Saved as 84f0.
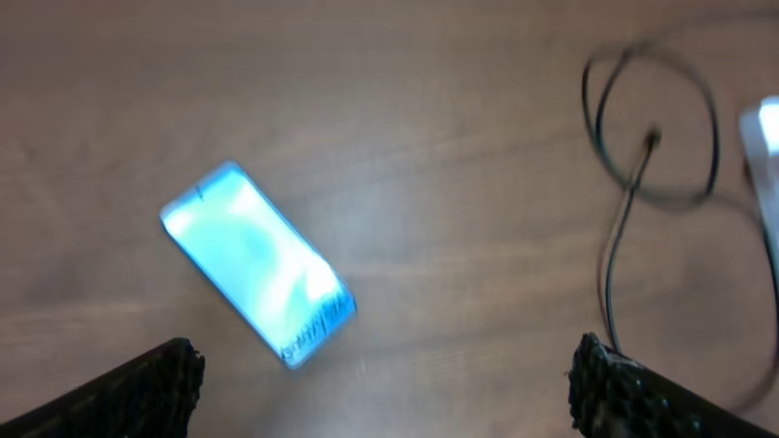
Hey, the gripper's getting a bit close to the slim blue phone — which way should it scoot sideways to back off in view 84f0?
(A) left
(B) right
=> B
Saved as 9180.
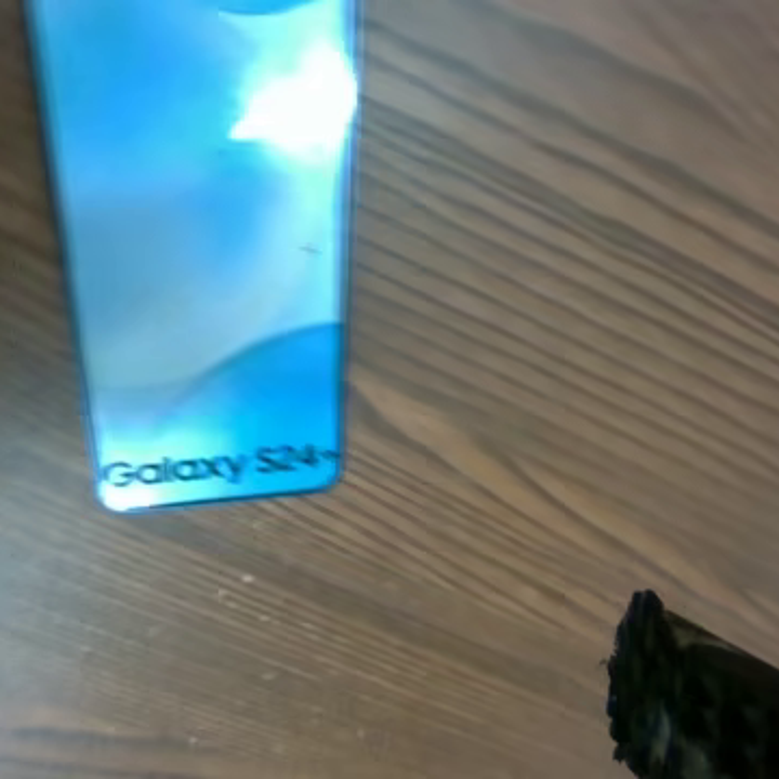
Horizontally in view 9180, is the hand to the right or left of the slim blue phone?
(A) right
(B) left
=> A
